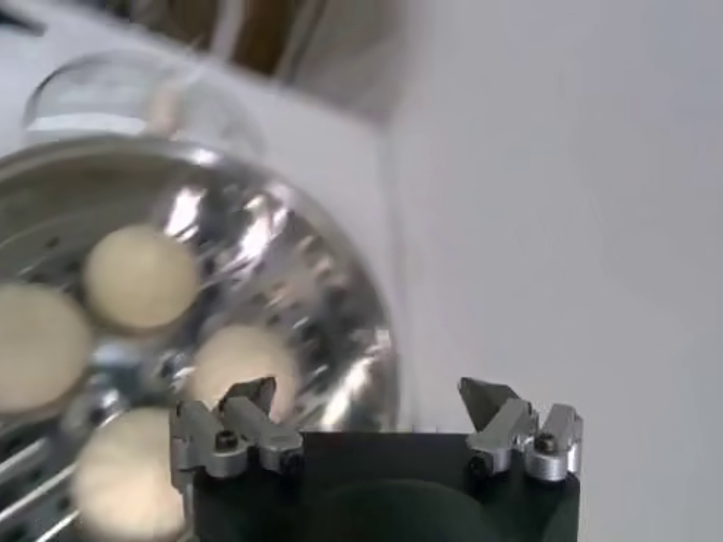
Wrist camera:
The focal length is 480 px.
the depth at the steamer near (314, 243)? about 0.381 m
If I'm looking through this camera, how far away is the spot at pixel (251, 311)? about 0.380 m
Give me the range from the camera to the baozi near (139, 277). about 0.317 m
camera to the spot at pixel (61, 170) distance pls about 0.314 m
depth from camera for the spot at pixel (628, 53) about 0.429 m
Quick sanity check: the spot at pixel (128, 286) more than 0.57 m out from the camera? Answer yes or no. no
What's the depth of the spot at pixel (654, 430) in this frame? about 0.334 m
